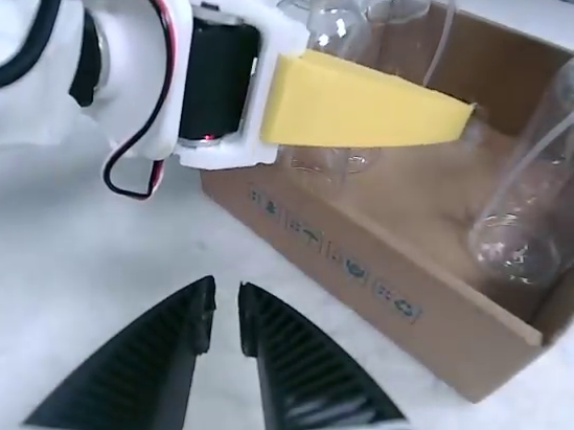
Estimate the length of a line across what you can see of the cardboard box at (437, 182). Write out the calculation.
True size: about 15.6 cm
Edge pixels: (343, 301), (547, 45)
Apparent size = sqrt((547 - 343)^2 + (301 - 45)^2) = 327 px
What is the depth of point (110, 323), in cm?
20.5
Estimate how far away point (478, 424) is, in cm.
18.2
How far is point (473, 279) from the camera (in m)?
0.210
